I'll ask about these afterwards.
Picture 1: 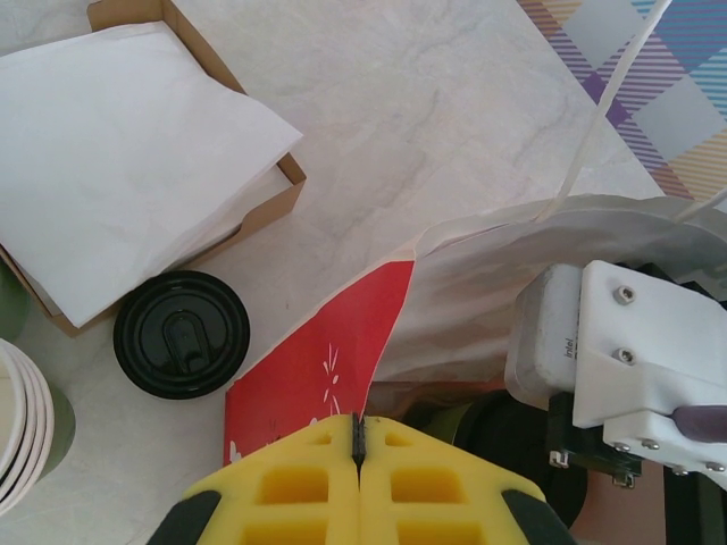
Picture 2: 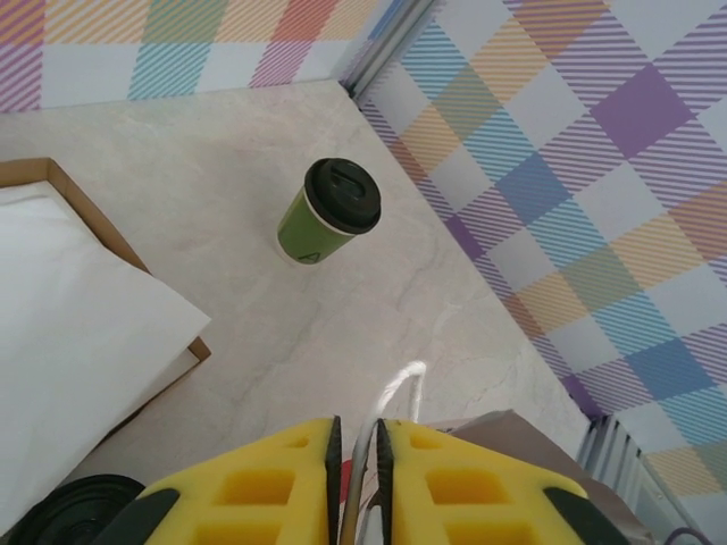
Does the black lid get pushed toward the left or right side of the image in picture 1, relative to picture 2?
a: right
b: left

b

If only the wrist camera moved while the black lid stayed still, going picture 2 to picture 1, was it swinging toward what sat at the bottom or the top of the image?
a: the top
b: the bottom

a

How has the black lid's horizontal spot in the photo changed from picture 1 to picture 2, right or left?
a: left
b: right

b

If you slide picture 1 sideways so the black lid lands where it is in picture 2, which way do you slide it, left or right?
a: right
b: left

a

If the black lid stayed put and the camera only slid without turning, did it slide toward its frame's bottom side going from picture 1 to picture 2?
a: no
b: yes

b

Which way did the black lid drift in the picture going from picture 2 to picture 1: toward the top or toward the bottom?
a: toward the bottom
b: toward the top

a

